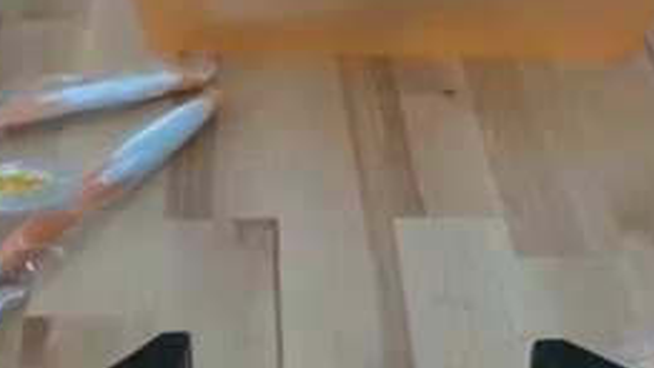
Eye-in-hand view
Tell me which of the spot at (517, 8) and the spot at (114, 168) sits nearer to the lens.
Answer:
the spot at (114, 168)
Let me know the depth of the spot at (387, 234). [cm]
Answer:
30.7 centimeters
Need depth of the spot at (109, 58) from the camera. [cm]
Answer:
36.9 centimeters
